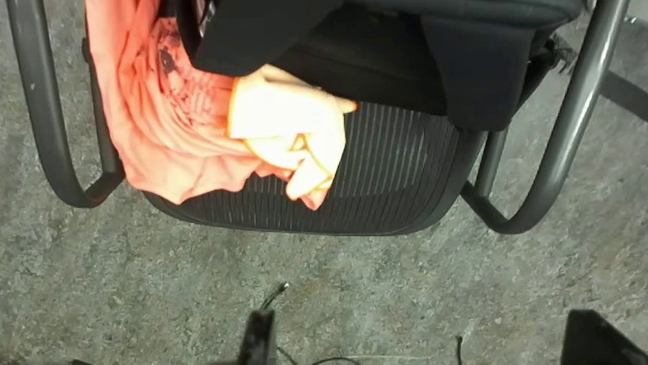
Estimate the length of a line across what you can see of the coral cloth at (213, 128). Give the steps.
True size ≈ 34.1 cm
Opposite edges: (94, 65), (326, 189)
Apparent size = √((326 − 94)² + (189 − 65)²) = 263 px
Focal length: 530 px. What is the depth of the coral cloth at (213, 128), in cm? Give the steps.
Distance = focal length × true size ÷ apparent size = 530 × 34.1 ÷ 263 = 68.7 cm
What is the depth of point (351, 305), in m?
1.540
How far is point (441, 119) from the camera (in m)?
0.771
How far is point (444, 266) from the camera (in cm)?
147.0
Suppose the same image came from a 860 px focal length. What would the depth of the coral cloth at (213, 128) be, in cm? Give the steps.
Distance = focal length × true size ÷ apparent size = 860 × 34.1 ÷ 263 = 111.5 cm
